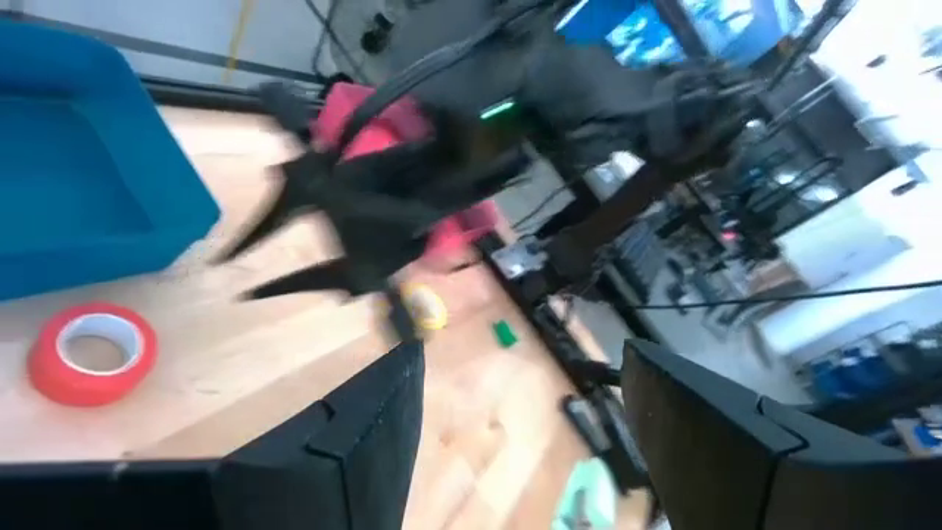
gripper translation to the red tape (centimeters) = 24.2 left, 10.0 down and 13.6 forward
